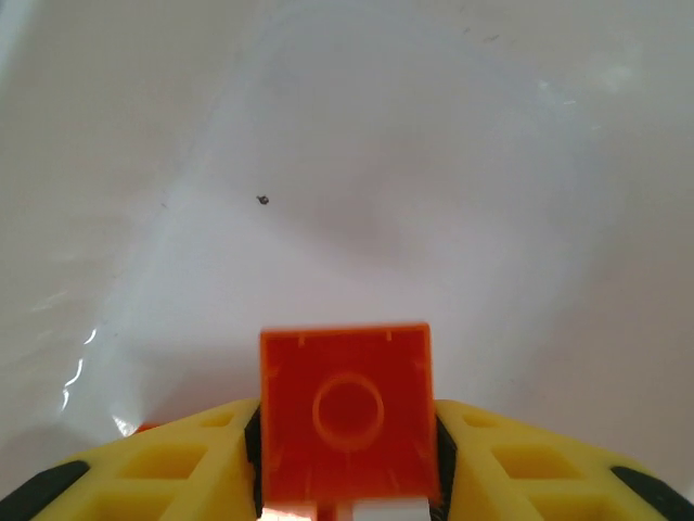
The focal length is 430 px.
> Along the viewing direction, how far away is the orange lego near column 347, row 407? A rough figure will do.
8 cm
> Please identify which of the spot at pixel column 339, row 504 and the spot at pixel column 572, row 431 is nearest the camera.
the spot at pixel column 339, row 504
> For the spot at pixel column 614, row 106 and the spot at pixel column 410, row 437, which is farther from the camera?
the spot at pixel column 614, row 106
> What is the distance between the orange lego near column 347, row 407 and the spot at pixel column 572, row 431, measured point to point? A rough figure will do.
11 cm
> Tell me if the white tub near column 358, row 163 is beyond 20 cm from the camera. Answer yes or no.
no
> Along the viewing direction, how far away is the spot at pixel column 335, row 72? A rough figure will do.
13 cm
